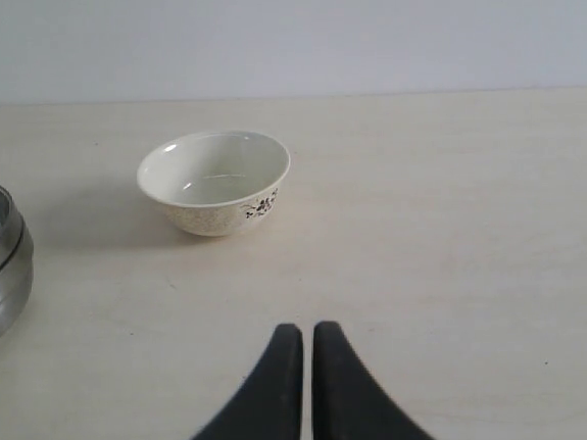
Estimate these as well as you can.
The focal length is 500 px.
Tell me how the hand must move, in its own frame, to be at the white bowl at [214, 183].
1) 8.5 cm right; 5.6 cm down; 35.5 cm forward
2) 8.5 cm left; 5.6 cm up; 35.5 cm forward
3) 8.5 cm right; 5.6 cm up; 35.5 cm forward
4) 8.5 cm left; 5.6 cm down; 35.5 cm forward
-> 4
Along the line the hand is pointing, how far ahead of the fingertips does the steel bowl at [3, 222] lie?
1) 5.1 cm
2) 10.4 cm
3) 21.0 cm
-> 3
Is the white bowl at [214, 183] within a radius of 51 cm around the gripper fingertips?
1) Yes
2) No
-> 1
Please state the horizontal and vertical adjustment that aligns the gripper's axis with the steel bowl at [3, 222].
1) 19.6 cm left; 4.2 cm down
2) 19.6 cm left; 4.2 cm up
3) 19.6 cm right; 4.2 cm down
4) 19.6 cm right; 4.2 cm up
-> 1
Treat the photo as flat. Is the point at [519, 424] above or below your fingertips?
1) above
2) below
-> 2
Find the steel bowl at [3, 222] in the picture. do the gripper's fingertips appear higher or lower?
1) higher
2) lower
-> 2
